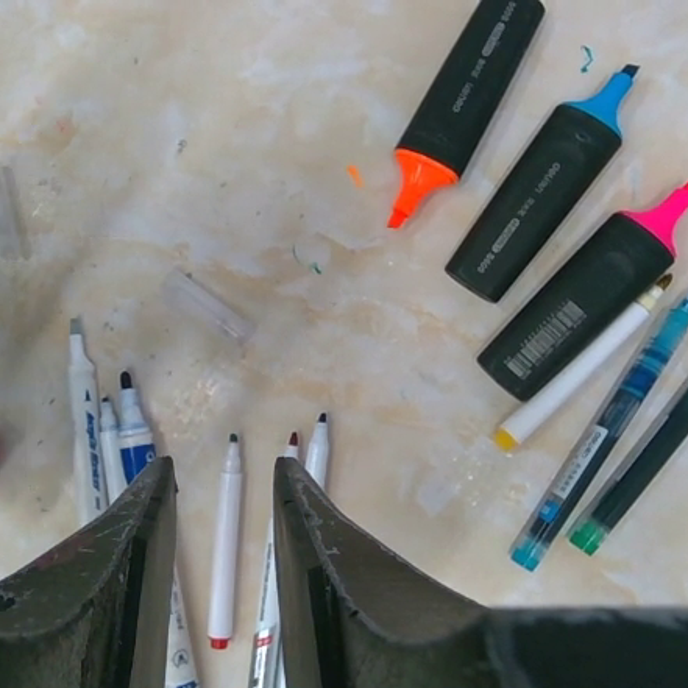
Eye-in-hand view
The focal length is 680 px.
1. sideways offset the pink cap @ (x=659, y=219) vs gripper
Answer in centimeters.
15.4 centimeters right, roughly.
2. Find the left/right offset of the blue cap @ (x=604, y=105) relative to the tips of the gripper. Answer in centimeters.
Should be 13.7 centimeters right.
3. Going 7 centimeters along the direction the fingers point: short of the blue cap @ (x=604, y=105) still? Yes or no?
Yes.
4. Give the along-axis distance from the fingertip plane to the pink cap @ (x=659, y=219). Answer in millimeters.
Roughly 119 millimeters ahead of the tips.
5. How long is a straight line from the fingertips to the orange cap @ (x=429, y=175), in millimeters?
The orange cap @ (x=429, y=175) is 163 millimeters away.
